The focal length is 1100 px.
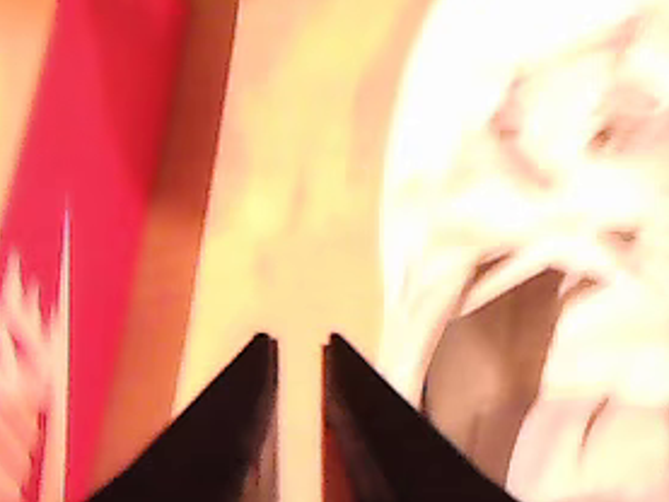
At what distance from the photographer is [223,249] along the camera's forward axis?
0.357 meters

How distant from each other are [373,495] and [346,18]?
0.999 feet

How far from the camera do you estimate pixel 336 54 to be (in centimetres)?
37.7

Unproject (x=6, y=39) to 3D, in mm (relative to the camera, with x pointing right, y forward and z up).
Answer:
(-130, 424, 83)

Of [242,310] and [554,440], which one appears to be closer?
[554,440]

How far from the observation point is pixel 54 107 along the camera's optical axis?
30.8cm

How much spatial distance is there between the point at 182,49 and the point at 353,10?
65 millimetres

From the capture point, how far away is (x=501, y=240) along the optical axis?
0.892 feet

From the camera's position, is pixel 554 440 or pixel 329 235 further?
pixel 329 235

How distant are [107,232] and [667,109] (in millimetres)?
167

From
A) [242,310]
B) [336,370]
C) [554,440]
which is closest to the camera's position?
[336,370]

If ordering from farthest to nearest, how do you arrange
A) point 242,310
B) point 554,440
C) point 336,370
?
point 242,310, point 554,440, point 336,370

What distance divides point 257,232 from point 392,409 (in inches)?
9.74

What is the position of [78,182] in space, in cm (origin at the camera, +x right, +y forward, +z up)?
(-7.5, 31.9, 2.0)

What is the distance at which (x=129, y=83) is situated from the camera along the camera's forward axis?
0.351 m

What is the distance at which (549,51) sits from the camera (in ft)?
0.997

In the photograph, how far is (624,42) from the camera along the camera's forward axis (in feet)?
0.981

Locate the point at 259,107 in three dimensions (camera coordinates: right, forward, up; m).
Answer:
(-0.026, 0.378, 0.050)

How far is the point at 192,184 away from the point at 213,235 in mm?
22

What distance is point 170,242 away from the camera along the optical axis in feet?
1.196

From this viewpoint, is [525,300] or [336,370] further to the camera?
[525,300]

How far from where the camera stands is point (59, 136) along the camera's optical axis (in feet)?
1.019

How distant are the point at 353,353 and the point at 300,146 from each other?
243mm
